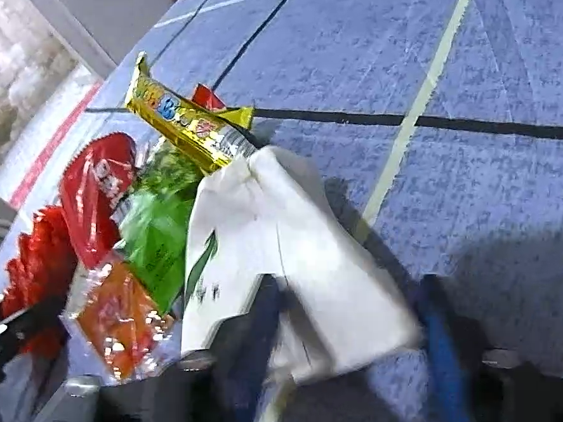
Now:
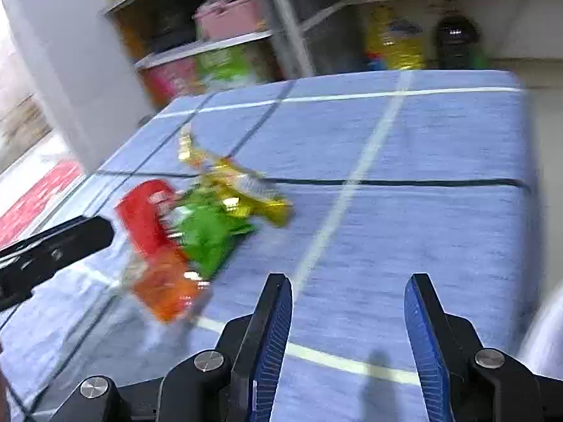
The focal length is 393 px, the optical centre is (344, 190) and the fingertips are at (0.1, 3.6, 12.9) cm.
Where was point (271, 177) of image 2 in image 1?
[273, 108]
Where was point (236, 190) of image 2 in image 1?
[210, 154]
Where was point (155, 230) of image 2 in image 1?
[100, 225]
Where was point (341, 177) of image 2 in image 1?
[390, 109]
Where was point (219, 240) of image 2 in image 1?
[177, 252]
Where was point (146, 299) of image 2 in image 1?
[97, 338]
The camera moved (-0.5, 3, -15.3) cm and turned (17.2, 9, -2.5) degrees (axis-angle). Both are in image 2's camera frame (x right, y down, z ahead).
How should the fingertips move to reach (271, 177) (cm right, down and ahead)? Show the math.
Same point in image 1: (273, 108)
Lens distortion: small
Without the rotation = (273, 108) rotated by (-17.2, -9, 2.5) degrees = (210, 222)
Parallax in x = 210 - 271 = -61 px
Pixels from centre = 210 - 344 = -134 px
Depth = (focal length · move right - pixels from centre · move ahead) / parallax = (393 · (-0.5) - (-134) · (-15.3)) / (-61) = (-196.5 - 2050.2) / (-61) = -2246.7 / (-61) = 36.8 cm
Right of the camera = (x - centre x) · depth / focal length = (271 - 344) · 36.8 / 393 = -6.8 cm
Down from the camera = (y - centre y) · depth / focal length = (177 - 190) · 36.8 / 393 = -1.2 cm
Offset = (right, down, depth) - fingertips = (-6.8, -1.2, 36.8) - (0.1, 3.6, 12.9) = (-6.9, -4.8, 23.9) cm
Is that point where the fingertips would close? no
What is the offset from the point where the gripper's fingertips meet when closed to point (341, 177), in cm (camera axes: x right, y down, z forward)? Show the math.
Same point in image 1: (390, 109)
Lens distortion: small
Without the rotation = (390, 109) rotated by (-17.2, -9, 2.5) degrees = (328, 229)
Parallax in y = 229 - 177 = 52 px
Pixels from centre = 229 - 190 = 39 px
Depth = (focal length · move down - pixels from centre · move ahead) / parallax = (393 · 3 - 39 · (-15.3)) / 52 = (1179 - (-596.7)) / 52 = 1775.7 / 52 = 34.1 cm
Right of the camera = (x - centre x) · depth / focal length = (341 - 344) · 34.1 / 393 = -0.3 cm
Down from the camera = (y - centre y) · depth / focal length = (177 - 190) · 34.1 / 393 = -1.1 cm
Offset = (right, down, depth) - fingertips = (-0.3, -1.1, 34.1) - (0.1, 3.6, 12.9) = (-0.4, -4.7, 21.2) cm
Is that point where the fingertips would close? no
